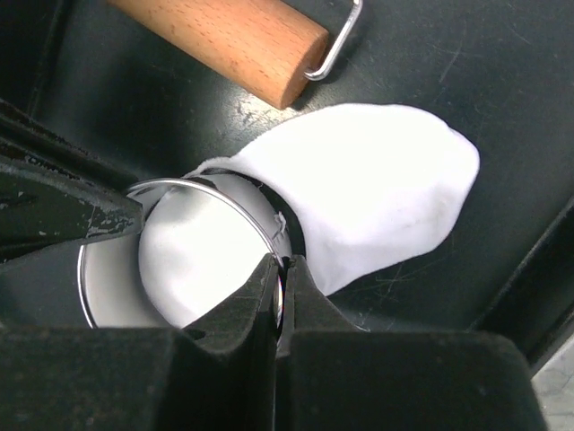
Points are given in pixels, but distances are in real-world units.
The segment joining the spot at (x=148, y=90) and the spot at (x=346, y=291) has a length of 116 mm.
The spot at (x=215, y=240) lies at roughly 156 mm from the camera.
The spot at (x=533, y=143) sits 133 mm from the camera.
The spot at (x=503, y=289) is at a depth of 147 mm.
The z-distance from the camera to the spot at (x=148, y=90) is 160 mm.
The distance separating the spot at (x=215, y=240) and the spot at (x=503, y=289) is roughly 114 mm.
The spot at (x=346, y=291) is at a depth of 160 mm.
